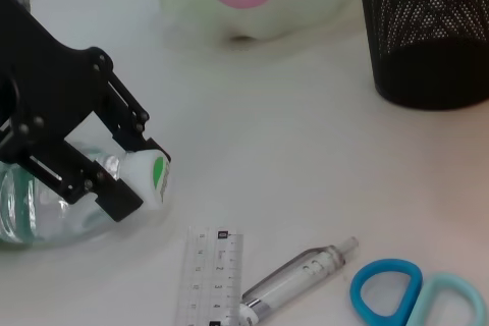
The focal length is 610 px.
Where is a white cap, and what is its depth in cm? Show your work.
Pixel: (144, 169)
Endpoints: (144, 151), (144, 209)
Size in pixels = 209 - 151 = 58 px
True size ~ 3.1 cm
Depth = focal length * true size / size in pixels = 610 * 3.1 / 58 = 32.6 cm
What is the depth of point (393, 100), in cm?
38.5
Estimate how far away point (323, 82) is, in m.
0.435
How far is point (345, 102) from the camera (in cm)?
40.5
